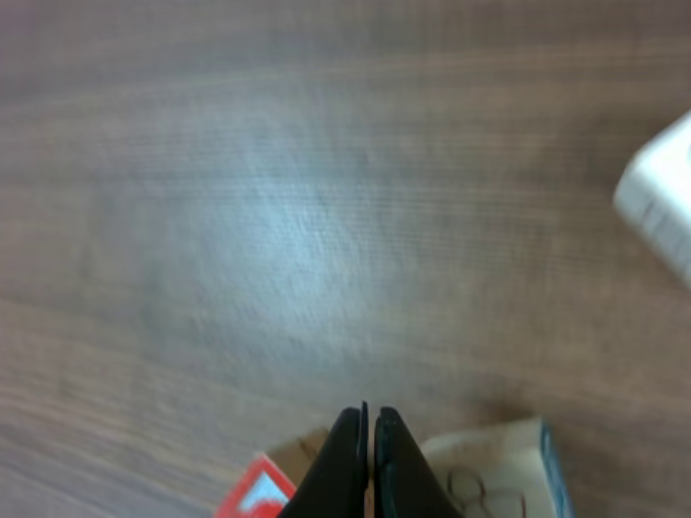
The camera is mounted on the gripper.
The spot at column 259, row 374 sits 15.2 cm from the camera.
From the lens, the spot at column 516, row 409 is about 11.8 cm away.
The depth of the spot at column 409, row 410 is 13.0 cm.
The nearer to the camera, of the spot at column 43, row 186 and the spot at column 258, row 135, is the spot at column 258, row 135.
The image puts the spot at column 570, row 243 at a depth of 11.7 cm.
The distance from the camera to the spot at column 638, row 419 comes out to 10.6 cm.
